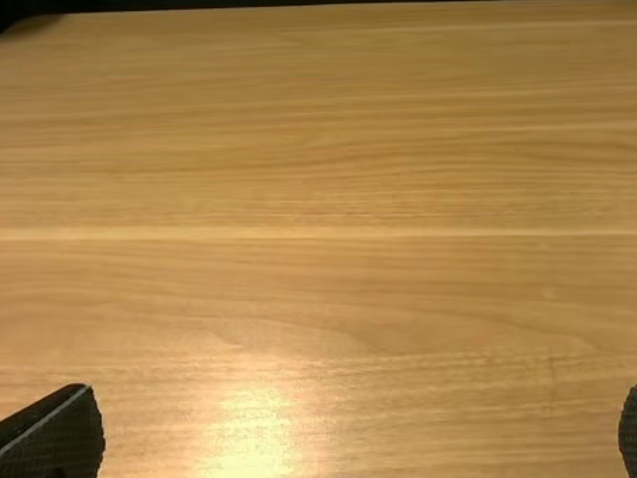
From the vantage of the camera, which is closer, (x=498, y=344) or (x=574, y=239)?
(x=498, y=344)

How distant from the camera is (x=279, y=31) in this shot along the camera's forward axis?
0.532 m

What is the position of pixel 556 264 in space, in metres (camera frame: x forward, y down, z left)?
(0.280, 0.013, -0.126)

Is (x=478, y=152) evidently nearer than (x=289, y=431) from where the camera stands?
No

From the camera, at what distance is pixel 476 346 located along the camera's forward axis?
0.818ft

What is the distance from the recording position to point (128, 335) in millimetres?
275

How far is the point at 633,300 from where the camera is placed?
259mm

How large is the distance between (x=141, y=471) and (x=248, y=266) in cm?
11.6

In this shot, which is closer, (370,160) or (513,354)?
(513,354)

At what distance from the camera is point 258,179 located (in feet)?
1.180

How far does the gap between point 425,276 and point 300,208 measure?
9.2cm

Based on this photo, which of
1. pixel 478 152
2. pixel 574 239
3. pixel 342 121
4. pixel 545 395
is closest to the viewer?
pixel 545 395

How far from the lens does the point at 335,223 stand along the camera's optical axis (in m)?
0.320

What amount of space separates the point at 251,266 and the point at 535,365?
0.153m

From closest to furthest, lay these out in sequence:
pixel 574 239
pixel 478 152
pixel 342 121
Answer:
1. pixel 574 239
2. pixel 478 152
3. pixel 342 121

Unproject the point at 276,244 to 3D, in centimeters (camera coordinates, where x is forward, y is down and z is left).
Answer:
(31.3, 0.3, 2.3)

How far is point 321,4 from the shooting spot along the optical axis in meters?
0.574

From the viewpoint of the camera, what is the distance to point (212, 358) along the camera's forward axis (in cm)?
25.9

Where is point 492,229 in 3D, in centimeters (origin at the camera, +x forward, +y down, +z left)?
(30.5, -0.6, -9.9)

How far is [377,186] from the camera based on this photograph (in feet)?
1.122

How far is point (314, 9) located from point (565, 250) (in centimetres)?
39.9

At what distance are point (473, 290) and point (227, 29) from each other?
39.6cm

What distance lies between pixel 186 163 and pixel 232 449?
0.700ft
